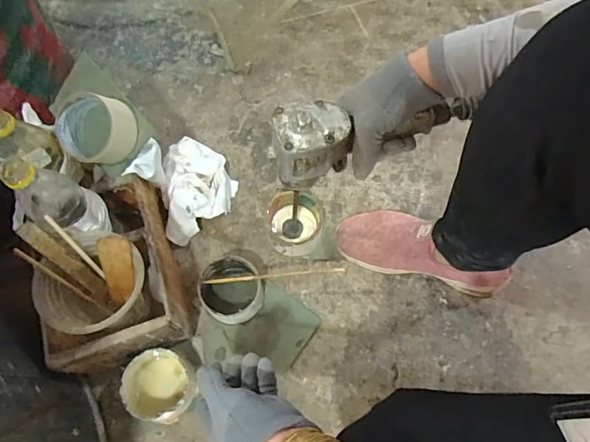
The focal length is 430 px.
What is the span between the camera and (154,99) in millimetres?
771

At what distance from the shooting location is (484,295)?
60.7cm

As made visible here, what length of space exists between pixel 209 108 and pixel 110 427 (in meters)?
0.512

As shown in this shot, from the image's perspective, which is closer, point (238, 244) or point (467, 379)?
point (467, 379)

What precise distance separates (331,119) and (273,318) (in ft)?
1.041

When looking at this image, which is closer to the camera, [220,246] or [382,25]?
[220,246]

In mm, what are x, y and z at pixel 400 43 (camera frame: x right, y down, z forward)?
(197, -330, 806)

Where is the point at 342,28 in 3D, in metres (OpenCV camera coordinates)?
(0.090, -0.365, 0.820)

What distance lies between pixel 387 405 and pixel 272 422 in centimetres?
10.7

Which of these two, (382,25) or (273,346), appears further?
(382,25)

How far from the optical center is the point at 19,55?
58.5 centimetres

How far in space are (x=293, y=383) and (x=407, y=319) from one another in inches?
7.07

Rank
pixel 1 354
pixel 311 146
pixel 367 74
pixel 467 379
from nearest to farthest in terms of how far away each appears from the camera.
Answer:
pixel 311 146 → pixel 1 354 → pixel 467 379 → pixel 367 74

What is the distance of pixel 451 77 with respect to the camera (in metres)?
0.358

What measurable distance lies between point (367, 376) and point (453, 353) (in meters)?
0.120

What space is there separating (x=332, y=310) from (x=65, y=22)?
2.549 ft

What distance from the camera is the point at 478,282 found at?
56.6cm

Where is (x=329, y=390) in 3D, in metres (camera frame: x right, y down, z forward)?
(0.045, 0.222, 0.567)

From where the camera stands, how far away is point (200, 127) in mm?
740

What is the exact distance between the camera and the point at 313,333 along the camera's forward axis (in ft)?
1.953

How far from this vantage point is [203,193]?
0.646 m

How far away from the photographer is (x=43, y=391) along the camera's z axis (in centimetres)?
47.4

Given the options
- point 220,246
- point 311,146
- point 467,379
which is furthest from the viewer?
point 220,246
